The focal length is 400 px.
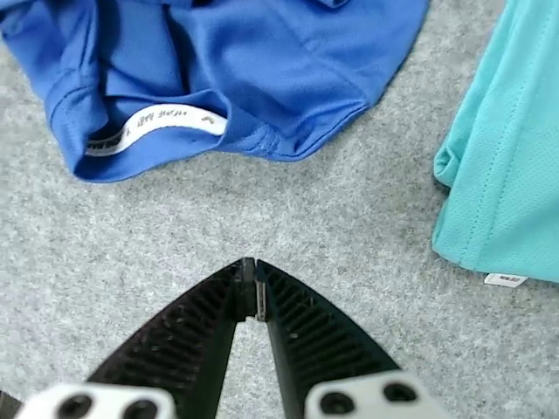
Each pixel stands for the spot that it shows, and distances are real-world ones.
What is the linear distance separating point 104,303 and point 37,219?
57mm

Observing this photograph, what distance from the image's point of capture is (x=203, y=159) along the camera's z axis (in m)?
0.190

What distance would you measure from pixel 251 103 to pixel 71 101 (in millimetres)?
72

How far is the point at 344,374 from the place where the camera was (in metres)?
0.083

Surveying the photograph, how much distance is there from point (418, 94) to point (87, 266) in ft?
0.607

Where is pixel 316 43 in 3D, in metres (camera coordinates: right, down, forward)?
(0.019, -0.066, 0.162)

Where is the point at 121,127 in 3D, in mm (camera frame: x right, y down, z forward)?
(-65, -34, 176)

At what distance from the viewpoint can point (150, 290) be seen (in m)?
0.210

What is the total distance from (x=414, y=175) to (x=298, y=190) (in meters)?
0.052

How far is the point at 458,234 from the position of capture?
0.515 ft

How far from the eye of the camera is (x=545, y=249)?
0.504 feet

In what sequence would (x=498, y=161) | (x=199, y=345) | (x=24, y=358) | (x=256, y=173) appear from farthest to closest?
(x=24, y=358)
(x=256, y=173)
(x=498, y=161)
(x=199, y=345)

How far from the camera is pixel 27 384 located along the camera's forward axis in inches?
9.28

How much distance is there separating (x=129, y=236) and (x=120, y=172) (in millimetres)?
42

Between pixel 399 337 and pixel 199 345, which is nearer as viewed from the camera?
pixel 199 345

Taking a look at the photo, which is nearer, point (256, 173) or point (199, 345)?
point (199, 345)

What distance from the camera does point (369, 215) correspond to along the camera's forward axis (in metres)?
0.182

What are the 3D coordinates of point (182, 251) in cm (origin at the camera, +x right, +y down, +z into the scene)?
(-4.4, 2.4, 20.2)

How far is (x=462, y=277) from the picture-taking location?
7.08 inches

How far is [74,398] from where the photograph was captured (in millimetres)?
74

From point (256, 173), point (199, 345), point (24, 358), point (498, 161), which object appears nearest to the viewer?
point (199, 345)

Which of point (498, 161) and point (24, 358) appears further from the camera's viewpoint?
point (24, 358)

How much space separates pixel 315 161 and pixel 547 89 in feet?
0.297
